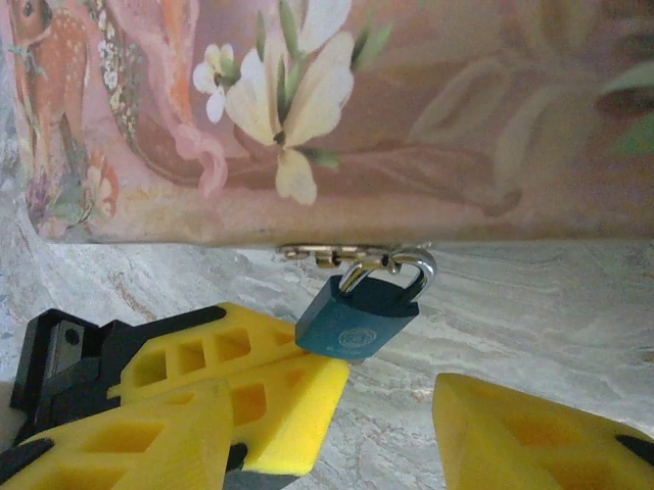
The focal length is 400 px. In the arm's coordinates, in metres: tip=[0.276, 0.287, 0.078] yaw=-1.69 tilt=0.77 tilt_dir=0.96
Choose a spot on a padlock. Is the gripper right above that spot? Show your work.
Padlock: at (358, 317)
Spot straight below the gripper: (445, 330)
Gap right in the picture ≈ 0.002 m
Gap up in the picture ≈ 0.017 m
Picture right, in the arm's axes = (cos(yaw), sin(yaw)) = (cos(-1.69), sin(-1.69)) = (-0.119, -0.993)
Picture up, in the arm's axes = (-sin(yaw), cos(yaw)) = (0.993, -0.119)
Move = gap right × picture right + gap up × picture up = 0.002 × (-0.119, -0.993) + 0.017 × (0.993, -0.119) = (0.017, -0.004) m
Target = tip + move = (0.276, 0.287) + (0.017, -0.004) = (0.293, 0.283) m
Distance to move = √(0.017² + (-0.004)²) = 0.017 m
Lined up (within 0.02 m)? 0.017 < 0.02, so yes
